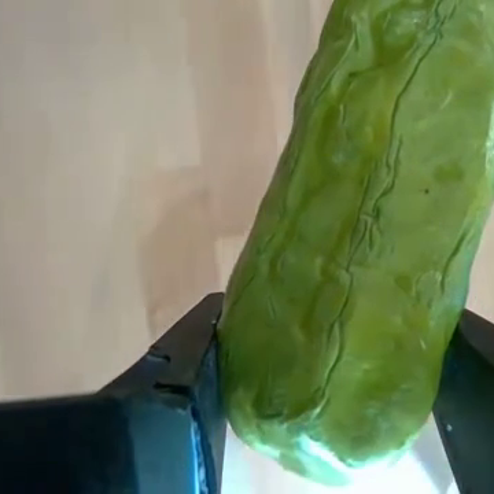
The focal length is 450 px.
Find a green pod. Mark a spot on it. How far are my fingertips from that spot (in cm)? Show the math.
Where the fingertips would meet: pixel (330, 323), depth ≈ 10.9 cm
Green pod: pixel (378, 247), depth ≈ 8.1 cm
Forward = object depth - fingertip depth = 8.1 - 10.9 = -2.8 cm
Right of the fingertips ≈ 0.6 cm
Down from the fingertips ≈ -1.8 cm
Total distance = √(forward² + right² + down²) = √((-2.8)² + 0.6² + (-1.8)²) = 3.4 cm
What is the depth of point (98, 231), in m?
0.275
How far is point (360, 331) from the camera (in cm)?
7.9
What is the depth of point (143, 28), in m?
0.275
